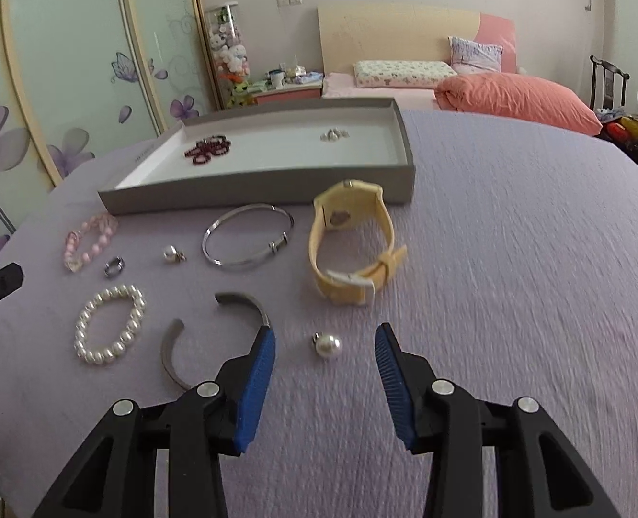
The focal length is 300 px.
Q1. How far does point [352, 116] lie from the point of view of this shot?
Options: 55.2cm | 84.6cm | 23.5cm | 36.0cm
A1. 36.0cm

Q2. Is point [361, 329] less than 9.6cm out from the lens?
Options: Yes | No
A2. No

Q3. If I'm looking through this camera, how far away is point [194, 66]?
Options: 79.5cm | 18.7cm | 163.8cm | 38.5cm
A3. 163.8cm

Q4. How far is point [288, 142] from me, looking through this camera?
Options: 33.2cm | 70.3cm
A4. 33.2cm

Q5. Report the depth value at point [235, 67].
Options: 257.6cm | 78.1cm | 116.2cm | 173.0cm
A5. 173.0cm

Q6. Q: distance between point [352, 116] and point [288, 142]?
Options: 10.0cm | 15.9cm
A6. 10.0cm

